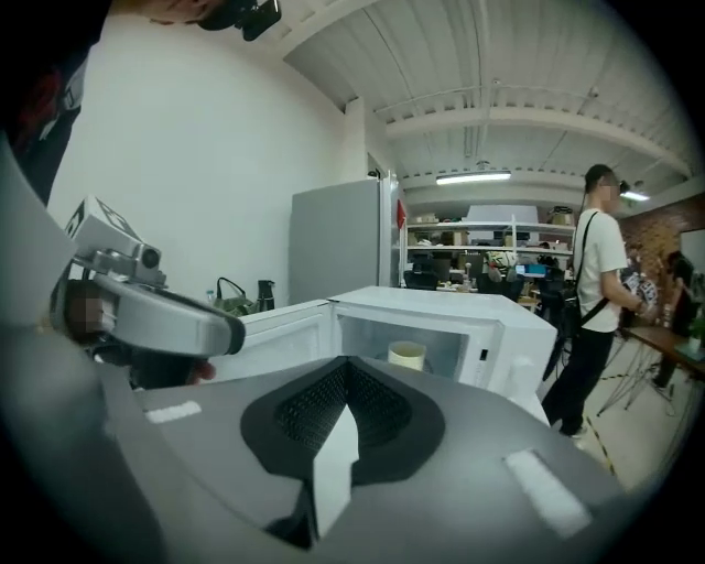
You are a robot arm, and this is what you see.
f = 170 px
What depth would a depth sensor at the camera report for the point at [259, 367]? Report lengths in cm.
24.3 centimetres.

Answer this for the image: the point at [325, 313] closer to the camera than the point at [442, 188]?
yes

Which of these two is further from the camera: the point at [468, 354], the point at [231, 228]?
That's the point at [231, 228].

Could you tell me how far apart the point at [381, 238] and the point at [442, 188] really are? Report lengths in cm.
Straight line: 341.2 centimetres.

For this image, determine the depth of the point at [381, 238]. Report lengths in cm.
Maybe 70.9 centimetres.

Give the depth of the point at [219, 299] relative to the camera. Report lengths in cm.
Roughly 62.8 centimetres.

